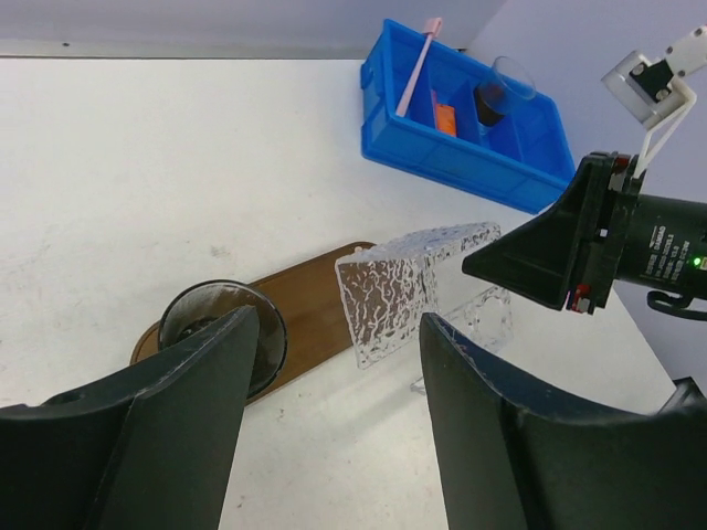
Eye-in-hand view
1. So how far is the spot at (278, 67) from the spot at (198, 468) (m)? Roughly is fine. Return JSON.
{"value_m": 0.60}
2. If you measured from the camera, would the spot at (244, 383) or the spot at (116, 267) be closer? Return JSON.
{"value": "spot at (244, 383)"}
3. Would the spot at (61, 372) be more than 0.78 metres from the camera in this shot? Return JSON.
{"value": false}
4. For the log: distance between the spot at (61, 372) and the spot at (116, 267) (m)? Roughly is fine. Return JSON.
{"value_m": 0.10}
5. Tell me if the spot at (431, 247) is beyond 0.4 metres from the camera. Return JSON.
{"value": false}
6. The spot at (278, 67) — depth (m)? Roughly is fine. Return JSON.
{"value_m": 0.60}
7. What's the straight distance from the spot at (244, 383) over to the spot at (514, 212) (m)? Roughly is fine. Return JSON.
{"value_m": 0.66}
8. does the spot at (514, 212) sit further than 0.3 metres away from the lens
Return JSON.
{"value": true}
